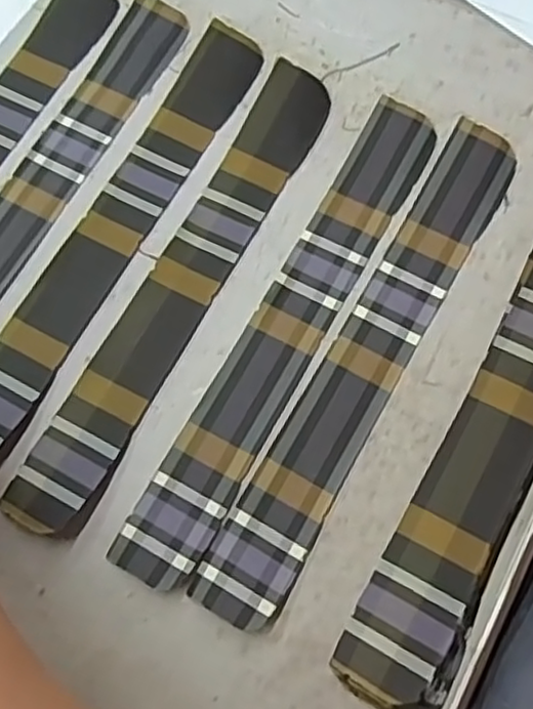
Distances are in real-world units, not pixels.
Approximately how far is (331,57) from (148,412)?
0.22 m

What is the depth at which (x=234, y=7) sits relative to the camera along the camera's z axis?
0.39 metres

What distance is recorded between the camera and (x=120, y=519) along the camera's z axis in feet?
1.01

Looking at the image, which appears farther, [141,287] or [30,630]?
[141,287]

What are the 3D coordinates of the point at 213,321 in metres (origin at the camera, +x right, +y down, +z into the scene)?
(-0.025, -0.016, 0.335)

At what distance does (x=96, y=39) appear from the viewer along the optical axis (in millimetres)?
389

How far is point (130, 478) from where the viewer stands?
0.31 m

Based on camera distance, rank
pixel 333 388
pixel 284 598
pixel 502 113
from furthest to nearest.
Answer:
pixel 502 113
pixel 333 388
pixel 284 598

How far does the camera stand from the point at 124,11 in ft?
1.28

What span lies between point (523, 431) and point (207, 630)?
15.9cm

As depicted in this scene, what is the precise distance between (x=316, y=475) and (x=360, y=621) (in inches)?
2.48

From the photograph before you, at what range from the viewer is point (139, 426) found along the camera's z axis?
322 millimetres

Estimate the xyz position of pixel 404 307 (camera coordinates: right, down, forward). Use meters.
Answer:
(0.066, -0.022, 0.330)

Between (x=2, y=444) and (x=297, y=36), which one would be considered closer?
(x=2, y=444)

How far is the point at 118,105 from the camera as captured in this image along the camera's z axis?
14.75 inches

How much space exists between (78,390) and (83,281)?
5.6cm

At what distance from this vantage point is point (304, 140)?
1.182 ft

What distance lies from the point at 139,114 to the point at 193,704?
0.948ft

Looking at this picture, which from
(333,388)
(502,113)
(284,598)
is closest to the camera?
(284,598)

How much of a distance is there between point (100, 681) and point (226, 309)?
6.75 inches

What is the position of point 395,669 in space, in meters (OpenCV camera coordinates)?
(0.049, 0.121, 0.267)

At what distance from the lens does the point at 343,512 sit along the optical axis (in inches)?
11.94

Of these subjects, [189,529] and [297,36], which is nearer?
[189,529]
